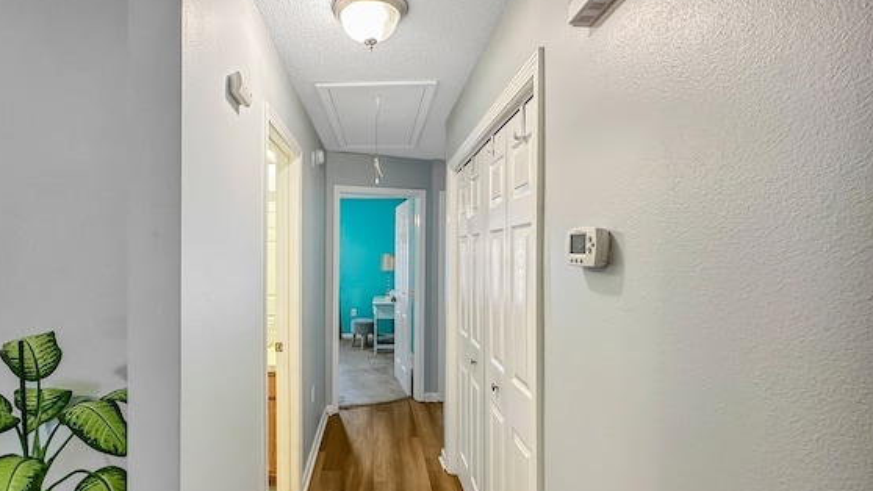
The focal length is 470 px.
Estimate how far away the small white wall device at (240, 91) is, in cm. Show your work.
Opposite edges: (230, 73), (247, 108)
Real size ≈ 11.7 cm
Size in the image = sqrt((247 - 230)^2 + (108 - 73)^2) = 39 px
Distance = focal length * real size / size in the image = 470 * 11.7 / 39 = 141.0 cm
